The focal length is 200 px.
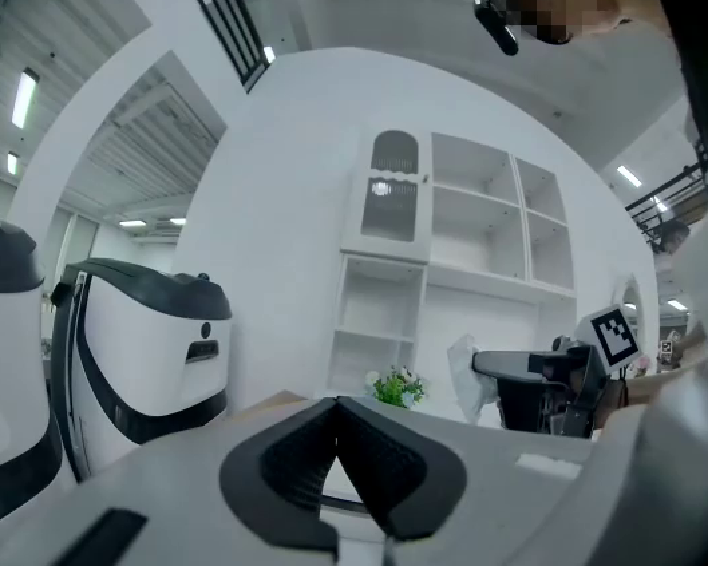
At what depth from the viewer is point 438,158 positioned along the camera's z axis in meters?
0.914

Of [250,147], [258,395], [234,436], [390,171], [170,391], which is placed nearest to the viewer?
[234,436]

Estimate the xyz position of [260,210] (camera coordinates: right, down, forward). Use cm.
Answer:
(-52.0, -41.4, 103.7)

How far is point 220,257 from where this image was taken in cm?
100.1

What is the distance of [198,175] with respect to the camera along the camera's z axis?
7.242 ft

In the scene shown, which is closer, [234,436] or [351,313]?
[234,436]

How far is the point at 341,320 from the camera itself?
80.0 cm

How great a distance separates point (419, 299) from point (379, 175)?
0.484 metres

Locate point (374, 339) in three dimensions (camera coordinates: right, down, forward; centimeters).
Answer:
(8.9, 24.4, 85.8)

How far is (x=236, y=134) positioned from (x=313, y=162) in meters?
0.821

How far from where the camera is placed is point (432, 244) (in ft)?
3.059

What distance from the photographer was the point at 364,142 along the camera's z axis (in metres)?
0.774

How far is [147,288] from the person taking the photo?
391 millimetres

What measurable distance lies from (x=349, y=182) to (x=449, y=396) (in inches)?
45.26

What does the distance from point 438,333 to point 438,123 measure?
127.7 cm

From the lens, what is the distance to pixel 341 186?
40.11 inches

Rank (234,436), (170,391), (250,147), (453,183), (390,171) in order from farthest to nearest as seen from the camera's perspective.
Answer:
(250,147) → (453,183) → (390,171) → (170,391) → (234,436)

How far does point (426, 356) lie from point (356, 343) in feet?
1.026

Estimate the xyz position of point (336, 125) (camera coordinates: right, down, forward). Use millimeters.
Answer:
(-95, -1025, 1127)

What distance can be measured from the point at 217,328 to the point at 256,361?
1.088 feet

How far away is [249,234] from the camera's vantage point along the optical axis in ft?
3.315

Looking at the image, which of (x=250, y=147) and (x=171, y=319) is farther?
(x=250, y=147)

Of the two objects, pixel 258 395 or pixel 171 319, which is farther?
pixel 258 395
